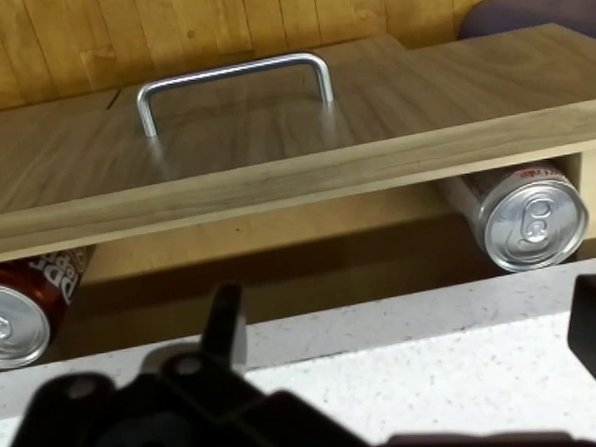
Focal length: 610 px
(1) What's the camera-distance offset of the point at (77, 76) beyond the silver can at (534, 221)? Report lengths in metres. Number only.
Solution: 0.722
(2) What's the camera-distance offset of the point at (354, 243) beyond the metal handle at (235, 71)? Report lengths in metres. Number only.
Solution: 0.093
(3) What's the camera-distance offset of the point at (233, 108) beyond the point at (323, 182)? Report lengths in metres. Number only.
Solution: 0.076
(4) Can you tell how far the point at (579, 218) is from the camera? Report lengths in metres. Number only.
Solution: 0.313
